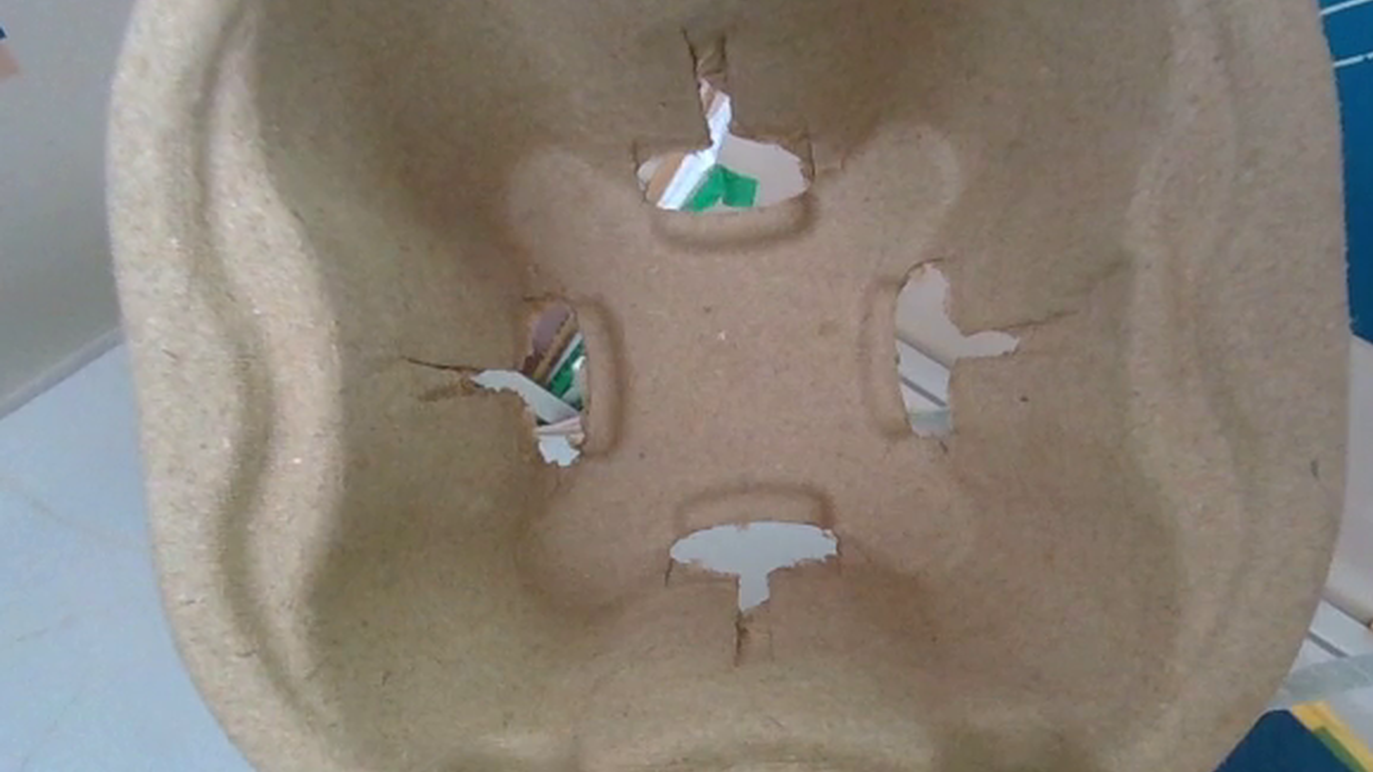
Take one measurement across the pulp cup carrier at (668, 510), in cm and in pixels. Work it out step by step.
Actual span ≈ 10.6 cm
Edges: (153, 510), (1338, 510)
Apparent span = 1338 − 153 = 1185 px
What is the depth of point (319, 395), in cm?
8.5
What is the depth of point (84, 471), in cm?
47.6
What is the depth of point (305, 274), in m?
0.084
